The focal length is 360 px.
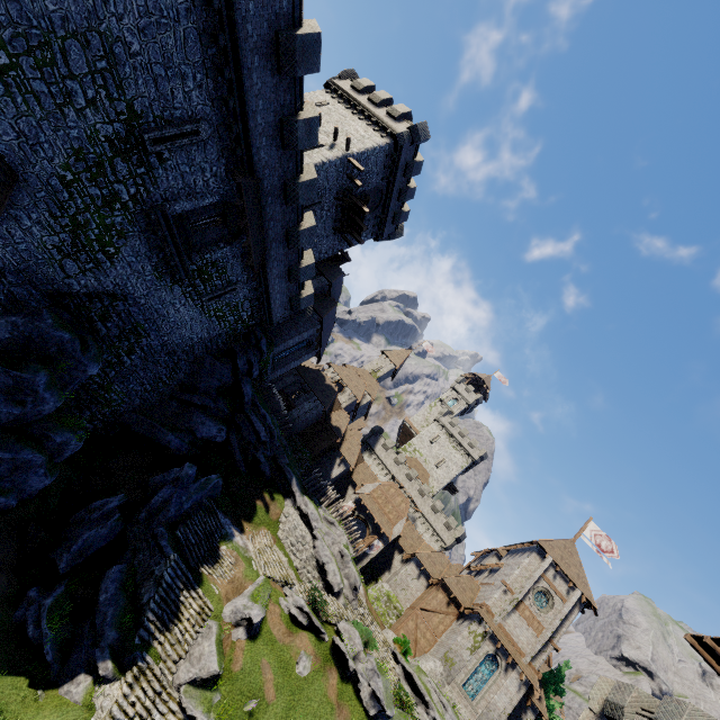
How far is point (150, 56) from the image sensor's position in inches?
483

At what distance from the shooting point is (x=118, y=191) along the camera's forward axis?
48.1ft

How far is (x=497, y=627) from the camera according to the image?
3139 cm

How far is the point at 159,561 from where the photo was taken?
18.6 meters

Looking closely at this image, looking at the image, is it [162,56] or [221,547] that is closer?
[162,56]

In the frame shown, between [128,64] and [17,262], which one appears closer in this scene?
[128,64]

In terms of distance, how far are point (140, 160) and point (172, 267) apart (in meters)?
5.55

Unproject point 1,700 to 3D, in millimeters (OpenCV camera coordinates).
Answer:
(-12371, 11750, 12430)

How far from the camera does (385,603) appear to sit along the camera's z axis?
118 feet

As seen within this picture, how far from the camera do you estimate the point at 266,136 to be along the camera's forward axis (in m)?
16.4

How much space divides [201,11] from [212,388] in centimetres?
2090

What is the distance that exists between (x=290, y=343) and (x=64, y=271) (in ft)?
56.5

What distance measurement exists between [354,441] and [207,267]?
31338 millimetres

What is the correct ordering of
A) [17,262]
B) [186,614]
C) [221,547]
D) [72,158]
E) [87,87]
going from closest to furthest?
[87,87], [72,158], [17,262], [186,614], [221,547]

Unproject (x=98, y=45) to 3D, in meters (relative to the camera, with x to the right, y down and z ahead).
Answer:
(-8.22, -9.88, 11.31)

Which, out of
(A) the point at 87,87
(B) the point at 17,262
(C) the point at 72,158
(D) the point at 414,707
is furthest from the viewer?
(D) the point at 414,707

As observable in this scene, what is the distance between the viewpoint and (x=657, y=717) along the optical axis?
15.8 meters

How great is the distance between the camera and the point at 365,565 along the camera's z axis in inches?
1574

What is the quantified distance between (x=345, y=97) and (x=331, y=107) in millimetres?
1892

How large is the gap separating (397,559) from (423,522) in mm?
14961

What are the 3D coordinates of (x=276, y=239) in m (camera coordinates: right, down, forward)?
(-4.95, -7.15, 21.28)

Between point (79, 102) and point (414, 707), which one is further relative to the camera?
point (414, 707)

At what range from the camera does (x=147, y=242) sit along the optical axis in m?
17.0
